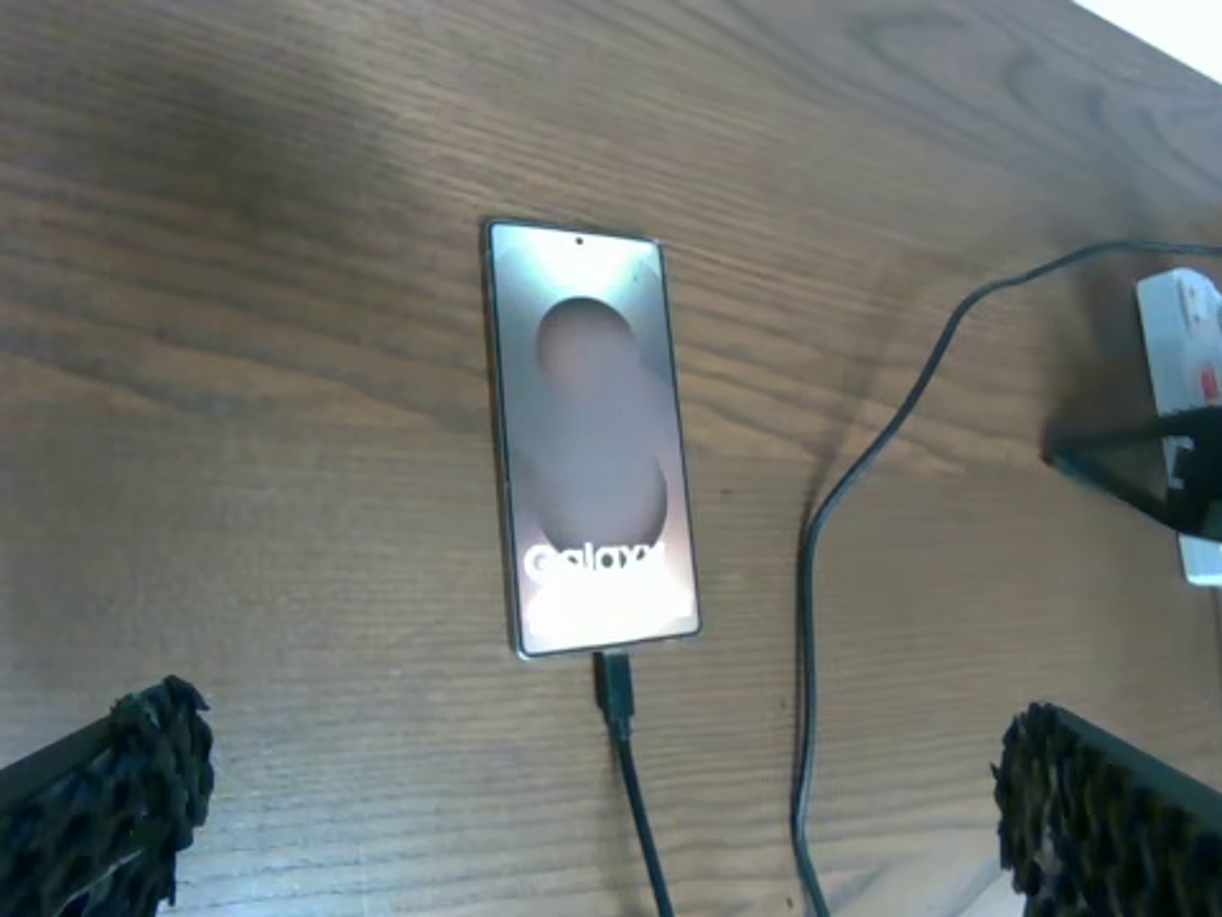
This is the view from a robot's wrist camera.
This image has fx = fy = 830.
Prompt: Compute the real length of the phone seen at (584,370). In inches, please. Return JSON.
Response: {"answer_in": 6.4}

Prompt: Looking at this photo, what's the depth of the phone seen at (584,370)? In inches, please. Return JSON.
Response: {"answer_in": 12.7}

